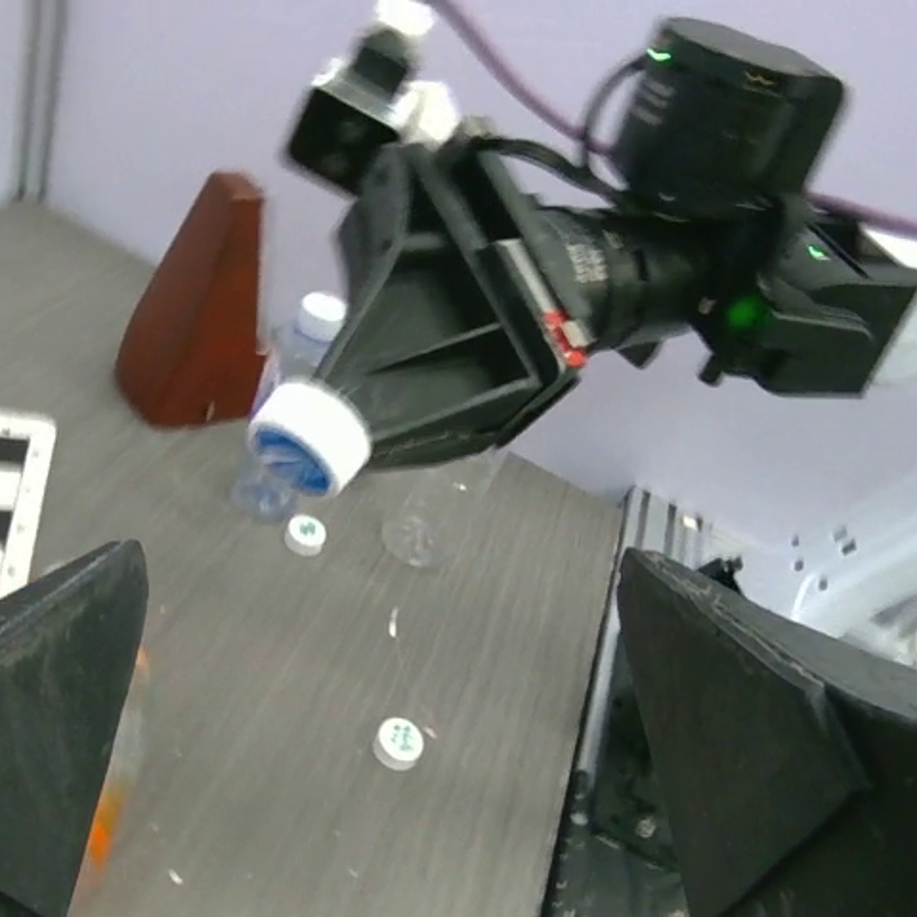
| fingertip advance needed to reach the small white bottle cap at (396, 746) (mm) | 113 |
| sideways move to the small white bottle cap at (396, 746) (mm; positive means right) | +5 |
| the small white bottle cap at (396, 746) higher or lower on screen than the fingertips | lower |
